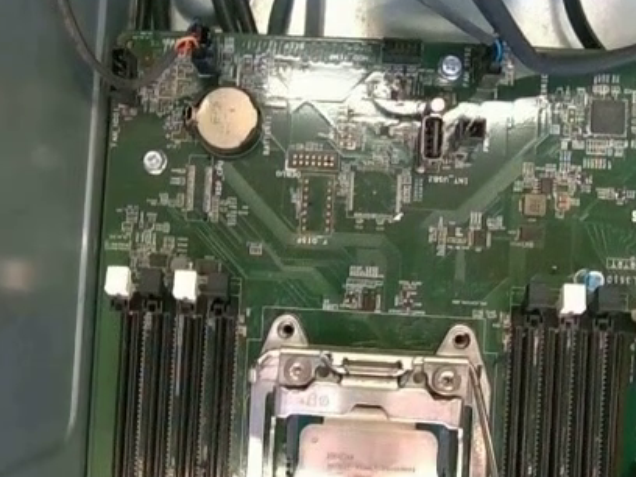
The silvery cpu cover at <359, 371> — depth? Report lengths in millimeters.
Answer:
189 mm
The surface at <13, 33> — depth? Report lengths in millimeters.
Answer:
156 mm
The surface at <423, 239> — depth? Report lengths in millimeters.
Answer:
199 mm
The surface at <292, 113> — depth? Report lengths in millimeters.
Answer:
205 mm
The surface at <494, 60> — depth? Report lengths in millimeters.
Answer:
186 mm
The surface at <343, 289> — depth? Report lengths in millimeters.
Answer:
198 mm
